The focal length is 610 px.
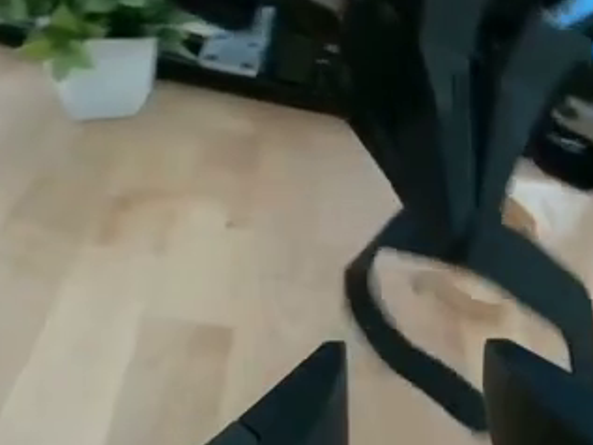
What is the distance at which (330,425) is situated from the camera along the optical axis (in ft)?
0.252

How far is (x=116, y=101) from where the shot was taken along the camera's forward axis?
18.37 inches

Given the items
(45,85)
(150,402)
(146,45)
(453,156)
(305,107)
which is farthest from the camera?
(305,107)

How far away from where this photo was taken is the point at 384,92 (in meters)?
0.172

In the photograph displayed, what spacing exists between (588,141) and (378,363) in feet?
0.551

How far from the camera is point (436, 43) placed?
16.0 cm

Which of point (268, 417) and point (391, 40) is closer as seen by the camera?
point (268, 417)

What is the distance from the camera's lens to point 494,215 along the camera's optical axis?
0.488ft

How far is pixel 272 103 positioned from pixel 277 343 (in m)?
0.282

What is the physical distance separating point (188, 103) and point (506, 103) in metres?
0.395

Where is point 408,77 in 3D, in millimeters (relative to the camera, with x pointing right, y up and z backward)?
(31, 39, -163)

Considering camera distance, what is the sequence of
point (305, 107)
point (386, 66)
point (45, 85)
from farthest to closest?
point (305, 107) → point (45, 85) → point (386, 66)

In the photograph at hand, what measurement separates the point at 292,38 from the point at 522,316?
0.321 m

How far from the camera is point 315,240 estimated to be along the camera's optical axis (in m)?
0.410

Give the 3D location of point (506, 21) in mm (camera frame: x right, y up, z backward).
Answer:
(61, 58, -173)

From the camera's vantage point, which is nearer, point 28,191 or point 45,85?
point 28,191

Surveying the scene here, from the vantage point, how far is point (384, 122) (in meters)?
0.171

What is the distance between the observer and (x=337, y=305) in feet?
1.194

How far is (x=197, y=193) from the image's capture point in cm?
42.7

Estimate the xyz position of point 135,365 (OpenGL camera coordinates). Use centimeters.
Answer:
(-7.9, -7.1, -30.5)

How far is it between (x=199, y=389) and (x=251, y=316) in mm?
57

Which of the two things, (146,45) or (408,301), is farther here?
(146,45)

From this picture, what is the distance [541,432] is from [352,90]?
129 millimetres
